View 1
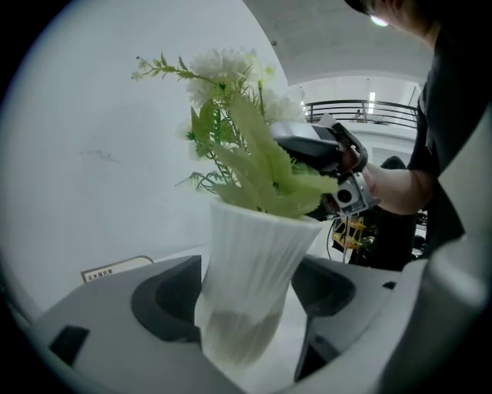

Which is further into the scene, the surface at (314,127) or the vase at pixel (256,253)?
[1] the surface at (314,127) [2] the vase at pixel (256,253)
1
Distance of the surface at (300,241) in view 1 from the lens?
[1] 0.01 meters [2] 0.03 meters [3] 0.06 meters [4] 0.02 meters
3
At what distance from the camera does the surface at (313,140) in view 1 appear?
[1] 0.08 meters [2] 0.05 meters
1
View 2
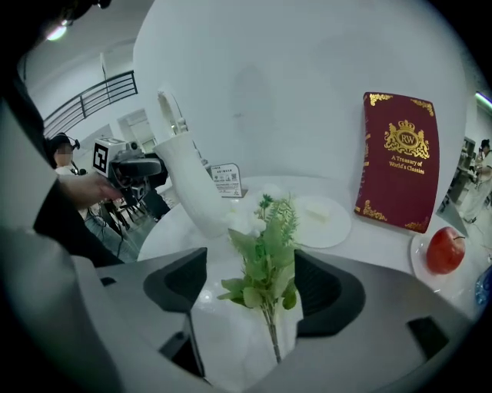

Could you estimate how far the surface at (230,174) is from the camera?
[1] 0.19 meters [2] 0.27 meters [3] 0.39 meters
3
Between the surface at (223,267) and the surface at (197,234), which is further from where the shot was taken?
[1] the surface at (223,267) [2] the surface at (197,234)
2
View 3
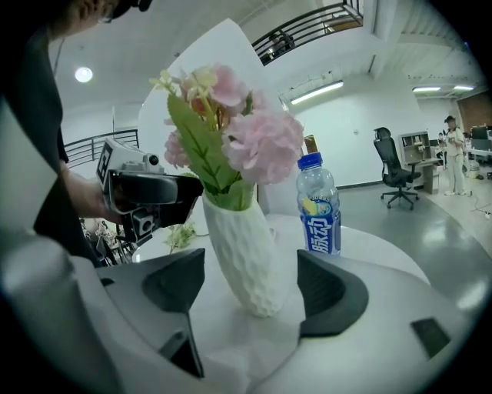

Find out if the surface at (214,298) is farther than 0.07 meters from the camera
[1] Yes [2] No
1
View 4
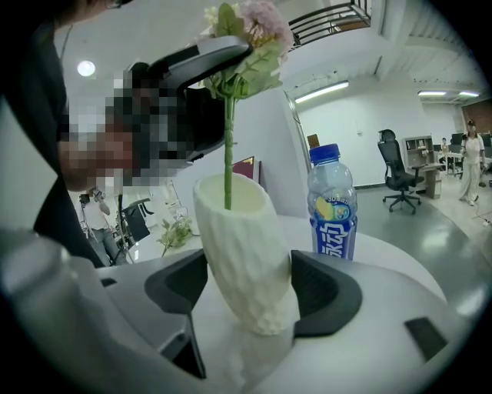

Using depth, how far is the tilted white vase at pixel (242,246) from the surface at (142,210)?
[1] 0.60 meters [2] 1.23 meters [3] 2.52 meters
3
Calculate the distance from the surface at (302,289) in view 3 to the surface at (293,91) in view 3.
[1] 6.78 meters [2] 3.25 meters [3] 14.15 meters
2
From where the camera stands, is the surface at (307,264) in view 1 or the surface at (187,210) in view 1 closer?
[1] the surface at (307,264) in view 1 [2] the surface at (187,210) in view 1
1
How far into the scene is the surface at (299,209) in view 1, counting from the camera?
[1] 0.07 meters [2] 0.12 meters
1
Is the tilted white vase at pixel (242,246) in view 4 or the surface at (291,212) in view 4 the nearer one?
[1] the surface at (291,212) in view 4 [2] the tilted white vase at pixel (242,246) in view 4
2
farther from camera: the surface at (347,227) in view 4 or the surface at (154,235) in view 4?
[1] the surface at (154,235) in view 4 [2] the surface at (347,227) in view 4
1
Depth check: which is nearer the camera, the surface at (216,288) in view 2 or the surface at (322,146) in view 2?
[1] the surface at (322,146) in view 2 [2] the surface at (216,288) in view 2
2
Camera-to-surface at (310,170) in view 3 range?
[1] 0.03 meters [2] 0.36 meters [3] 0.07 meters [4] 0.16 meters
4
